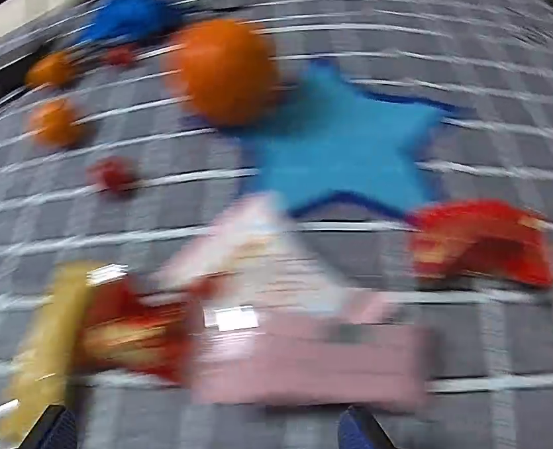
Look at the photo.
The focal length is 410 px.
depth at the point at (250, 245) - 16.7 centimetres
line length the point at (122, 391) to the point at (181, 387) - 2.7 centimetres
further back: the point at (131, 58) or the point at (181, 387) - the point at (131, 58)
